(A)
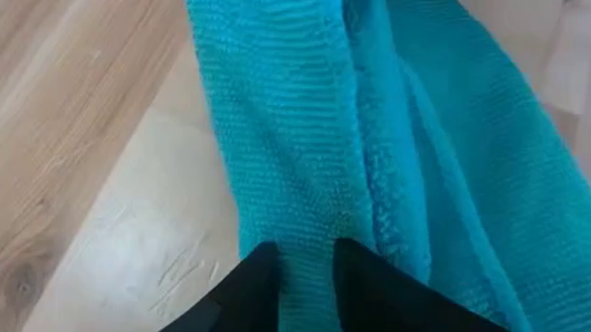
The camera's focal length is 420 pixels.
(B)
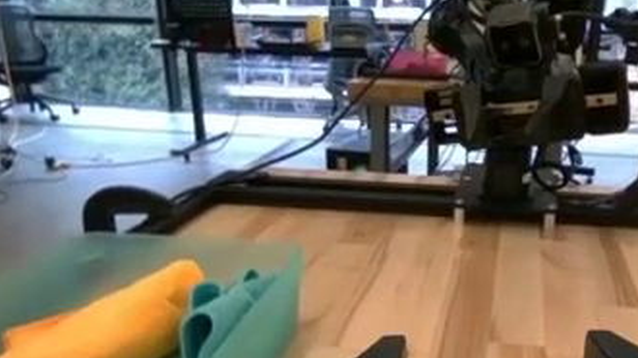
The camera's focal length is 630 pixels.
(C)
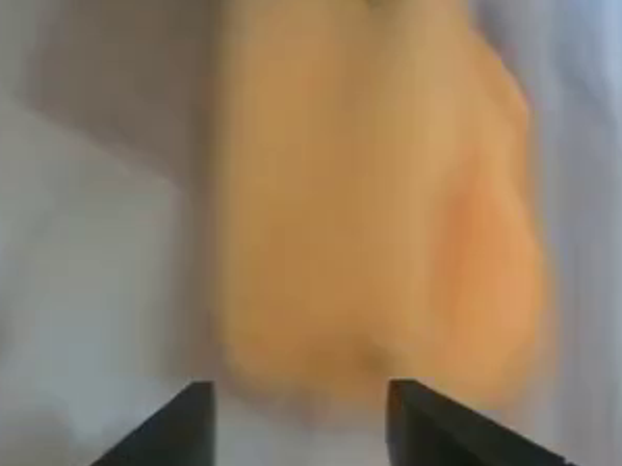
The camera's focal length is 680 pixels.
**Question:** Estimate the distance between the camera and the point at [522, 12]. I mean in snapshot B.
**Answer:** 54.0 cm

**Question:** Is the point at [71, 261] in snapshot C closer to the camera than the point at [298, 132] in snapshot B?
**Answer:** Yes

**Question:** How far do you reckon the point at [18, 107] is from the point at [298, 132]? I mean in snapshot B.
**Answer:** 202.5 cm

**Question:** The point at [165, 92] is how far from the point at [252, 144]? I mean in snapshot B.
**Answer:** 78.2 cm

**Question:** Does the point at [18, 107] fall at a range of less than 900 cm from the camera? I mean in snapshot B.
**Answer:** Yes

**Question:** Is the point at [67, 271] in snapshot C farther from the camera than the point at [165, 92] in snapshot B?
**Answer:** No

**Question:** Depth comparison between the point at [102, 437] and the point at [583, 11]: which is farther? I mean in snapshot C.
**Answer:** The point at [583, 11]

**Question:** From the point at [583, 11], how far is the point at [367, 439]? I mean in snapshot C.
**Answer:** 22.8 cm

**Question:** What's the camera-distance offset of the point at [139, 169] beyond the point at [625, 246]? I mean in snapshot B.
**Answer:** 336.0 cm

